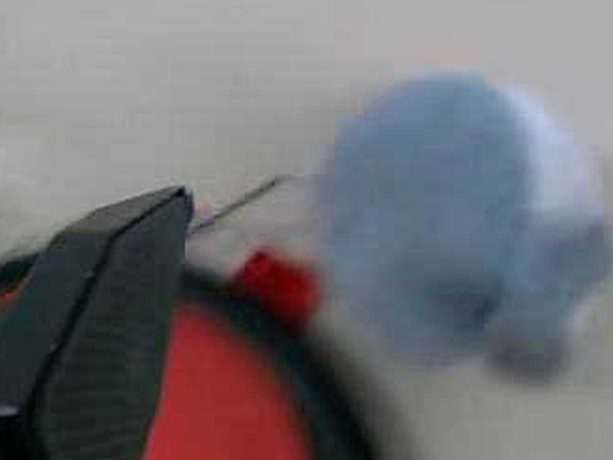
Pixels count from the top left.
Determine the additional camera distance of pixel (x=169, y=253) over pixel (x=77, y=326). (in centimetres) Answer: 2.7 cm
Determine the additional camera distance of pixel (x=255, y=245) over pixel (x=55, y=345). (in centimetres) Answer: 15.7 cm
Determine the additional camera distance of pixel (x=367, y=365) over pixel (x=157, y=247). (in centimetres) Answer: 11.6 cm
